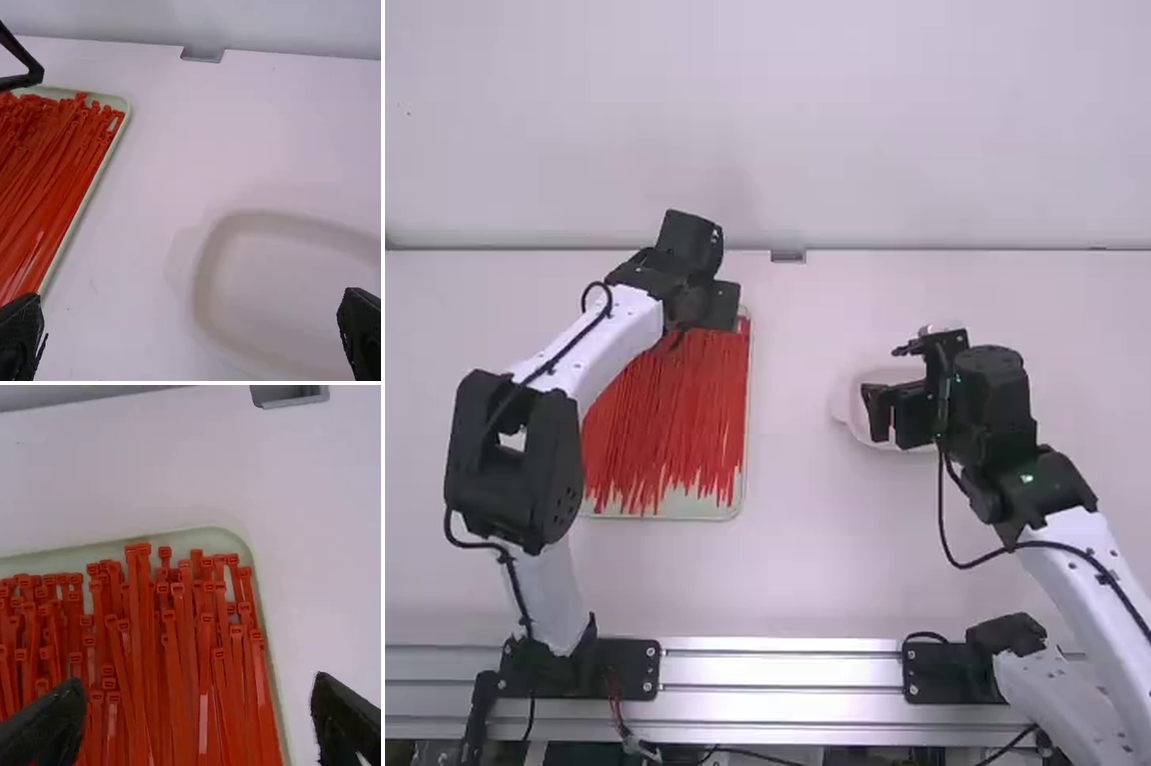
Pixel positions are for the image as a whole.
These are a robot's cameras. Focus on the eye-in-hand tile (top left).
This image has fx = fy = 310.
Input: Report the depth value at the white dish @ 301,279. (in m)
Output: 0.300 metres
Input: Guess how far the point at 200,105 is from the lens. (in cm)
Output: 42.8 centimetres
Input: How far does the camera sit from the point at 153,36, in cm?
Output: 51.6 centimetres
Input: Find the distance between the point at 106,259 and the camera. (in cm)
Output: 34.2 centimetres
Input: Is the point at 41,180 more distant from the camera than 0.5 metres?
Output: no
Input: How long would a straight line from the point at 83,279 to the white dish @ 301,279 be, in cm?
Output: 22.6 centimetres
